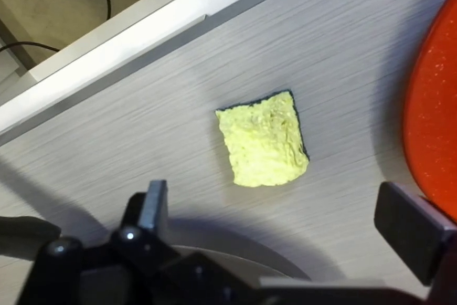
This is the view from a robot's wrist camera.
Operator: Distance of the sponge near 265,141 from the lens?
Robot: 26.3 centimetres.
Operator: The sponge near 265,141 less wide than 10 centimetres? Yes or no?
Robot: Yes.
